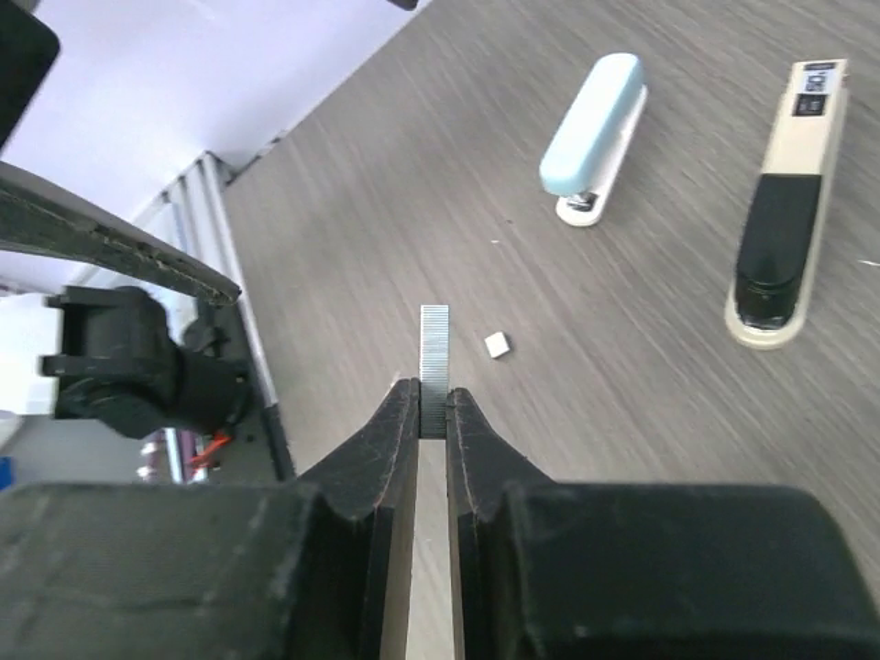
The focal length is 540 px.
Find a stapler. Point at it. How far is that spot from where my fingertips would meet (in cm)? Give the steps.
Where the fingertips would meet: pixel (432, 394), depth ≈ 14.9 cm
Stapler: pixel (585, 154), depth ≈ 30.5 cm
Forward = object depth - fingertip depth = 30.5 - 14.9 = 15.6 cm
Right of the fingertips ≈ 8.4 cm
Down from the fingertips ≈ -11.7 cm
Straight-line distance = √(forward² + right² + down²) = √(15.6² + 8.4² + (-11.7)²) = 21.2 cm
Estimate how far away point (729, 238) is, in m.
0.30
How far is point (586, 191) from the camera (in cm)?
33.4
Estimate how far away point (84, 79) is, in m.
0.51
